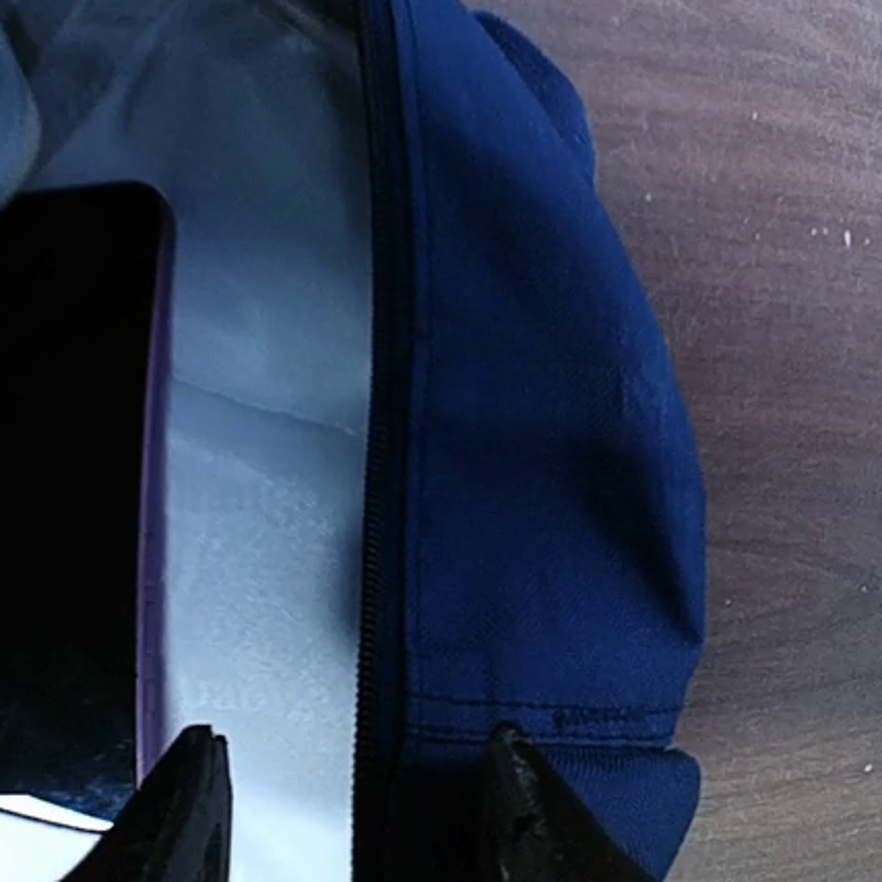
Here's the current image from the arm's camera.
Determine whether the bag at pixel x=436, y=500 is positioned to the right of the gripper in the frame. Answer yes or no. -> Yes
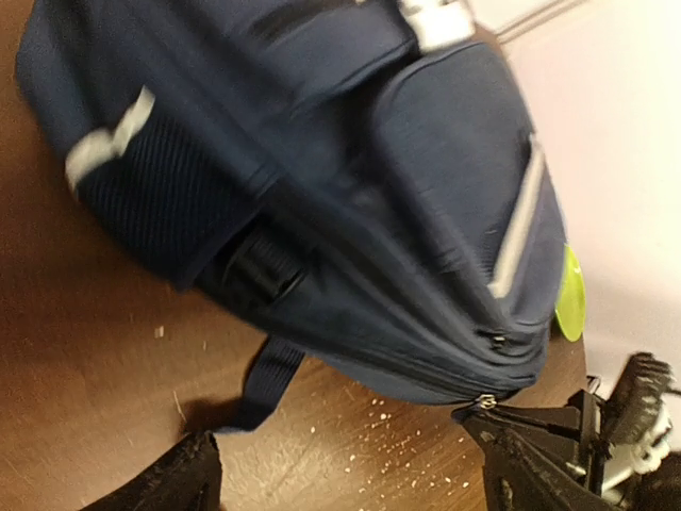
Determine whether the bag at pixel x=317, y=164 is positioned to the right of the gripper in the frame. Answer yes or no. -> No
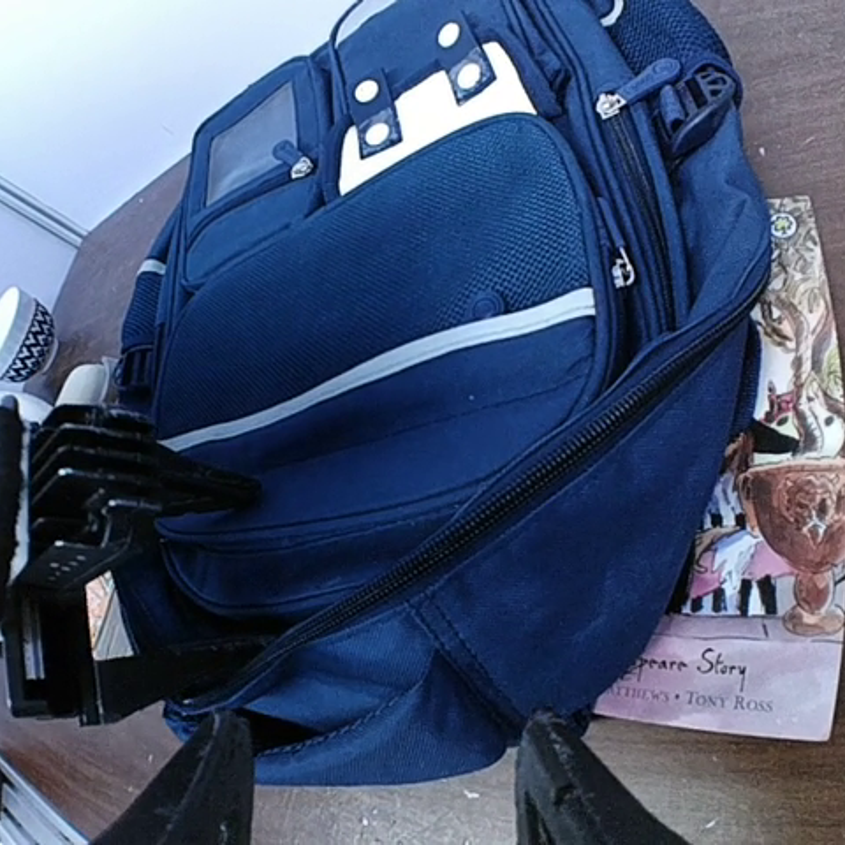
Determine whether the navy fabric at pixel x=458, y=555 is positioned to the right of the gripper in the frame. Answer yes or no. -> Yes
